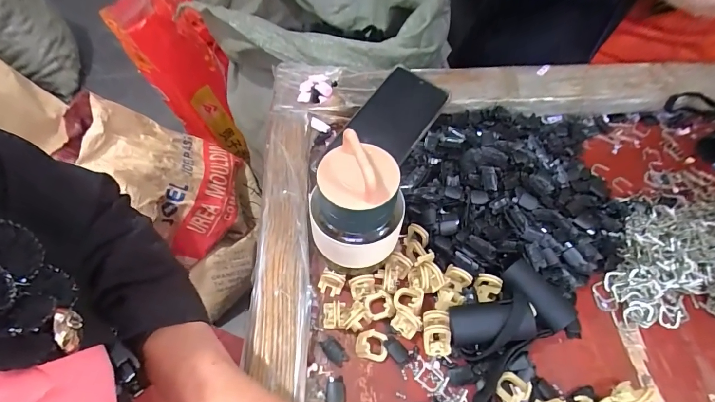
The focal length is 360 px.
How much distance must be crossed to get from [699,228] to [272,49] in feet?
1.77

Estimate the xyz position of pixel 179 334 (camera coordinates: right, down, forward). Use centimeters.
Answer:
(-11.0, 8.3, 22.5)

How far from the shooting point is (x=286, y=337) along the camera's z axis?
0.29m

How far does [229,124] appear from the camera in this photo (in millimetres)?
911

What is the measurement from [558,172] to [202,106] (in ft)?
2.49

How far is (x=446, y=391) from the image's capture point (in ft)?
0.92

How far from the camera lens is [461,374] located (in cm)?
28.8

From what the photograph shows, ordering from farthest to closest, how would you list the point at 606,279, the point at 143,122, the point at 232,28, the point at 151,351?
the point at 143,122 → the point at 232,28 → the point at 606,279 → the point at 151,351

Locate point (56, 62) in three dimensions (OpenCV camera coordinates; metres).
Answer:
(-1.259, -0.582, 1.518)

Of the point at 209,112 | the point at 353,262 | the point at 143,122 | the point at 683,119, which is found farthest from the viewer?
the point at 209,112

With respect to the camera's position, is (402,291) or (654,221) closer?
(402,291)

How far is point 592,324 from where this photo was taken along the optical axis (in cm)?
31.3

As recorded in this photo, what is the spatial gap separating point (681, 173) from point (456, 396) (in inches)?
14.07

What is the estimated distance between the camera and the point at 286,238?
339 millimetres

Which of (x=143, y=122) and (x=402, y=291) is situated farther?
(x=143, y=122)

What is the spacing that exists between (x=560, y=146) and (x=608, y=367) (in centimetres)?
22.8

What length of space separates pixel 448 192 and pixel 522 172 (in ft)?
0.25

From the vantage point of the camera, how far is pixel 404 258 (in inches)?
12.67

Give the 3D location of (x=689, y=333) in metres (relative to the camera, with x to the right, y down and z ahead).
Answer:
(0.283, 0.113, 0.309)

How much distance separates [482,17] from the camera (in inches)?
23.86

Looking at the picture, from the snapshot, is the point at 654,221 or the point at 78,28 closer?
the point at 654,221

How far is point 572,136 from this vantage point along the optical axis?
42.4 cm

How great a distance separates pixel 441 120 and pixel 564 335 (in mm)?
243
